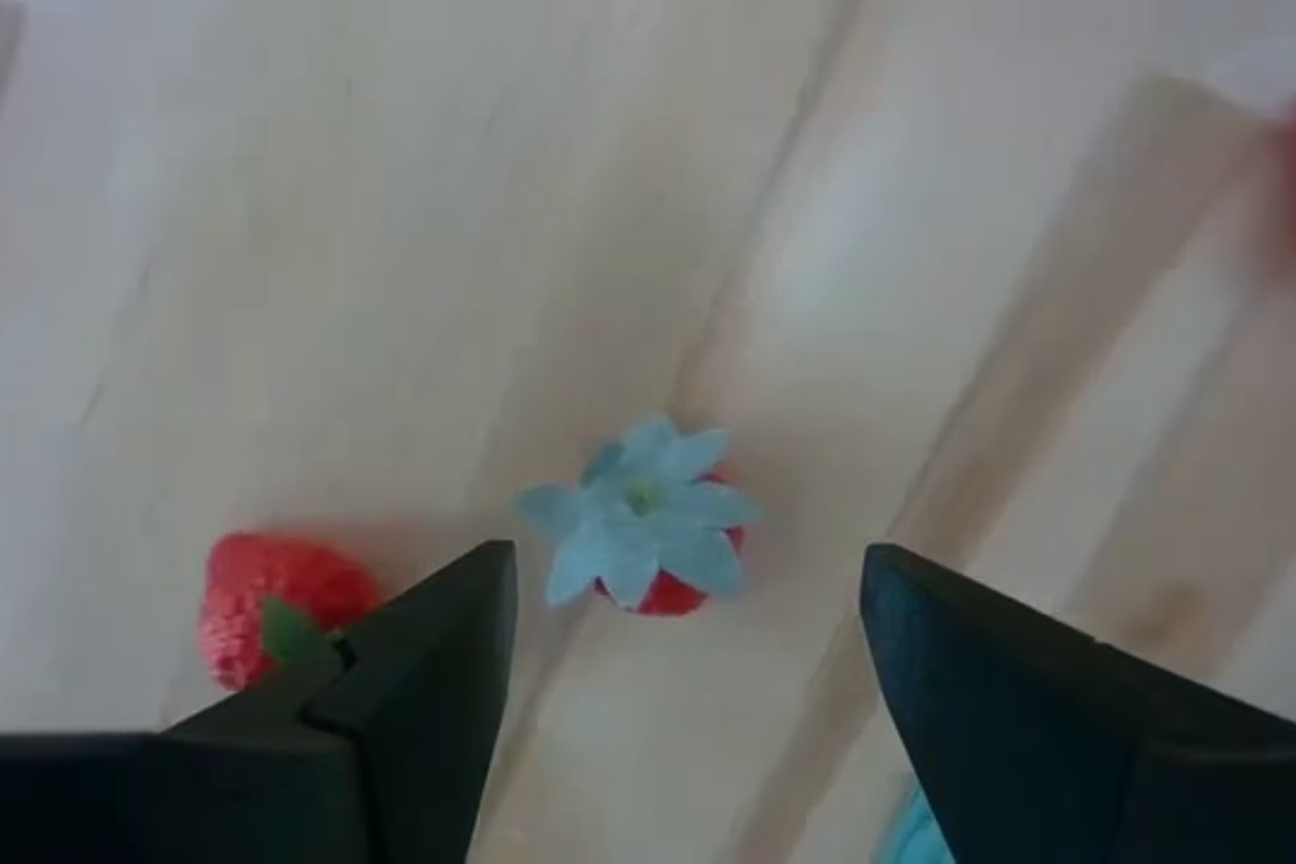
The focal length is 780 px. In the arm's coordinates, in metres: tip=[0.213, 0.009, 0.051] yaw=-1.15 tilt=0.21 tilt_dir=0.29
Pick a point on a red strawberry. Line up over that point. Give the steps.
Red strawberry: at (265, 565)
Spot straight below the gripper: (673, 522)
Error right in the image ≈ -0.075 m
Error up in the image ≈ -0.009 m
Image right, in the arm's axes = (cos(yaw), sin(yaw)) = (cos(-1.15), sin(-1.15)) = (0.408, -0.913)
Image up, in the arm's axes = (-sin(yaw), cos(yaw)) = (0.913, 0.408)
Move = error right * image right + error up * image up = -0.075 * (0.408, -0.913) + (-0.009) * (0.913, 0.408) = (-0.039, 0.065) m
New position = tip + move = (0.213, 0.009) + (-0.039, 0.065) = (0.174, 0.074) m
Length of the move = sqrt((-0.039)^2 + 0.065^2) = 0.076 m
Lined up before moving (within 0.02 m)? 0.076 >= 0.02, so no
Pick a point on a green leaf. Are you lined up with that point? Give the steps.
Green leaf: at (291, 632)
Spot straight below the gripper: (673, 522)
Error right in the image ≈ -0.068 m
Error up in the image ≈ -0.019 m
Image right, in the arm's axes = (cos(yaw), sin(yaw)) = (cos(-1.15), sin(-1.15)) = (0.408, -0.913)
Image up, in the arm's axes = (-sin(yaw), cos(yaw)) = (0.913, 0.408)
Move = error right * image right + error up * image up = -0.068 * (0.408, -0.913) + (-0.019) * (0.913, 0.408) = (-0.045, 0.054) m
New position = tip + move = (0.213, 0.009) + (-0.045, 0.054) = (0.168, 0.063) m
Length of the move = sqrt((-0.045)^2 + 0.054^2) = 0.070 m
Lined up (within 0.02 m)? 0.070 >= 0.02, so no
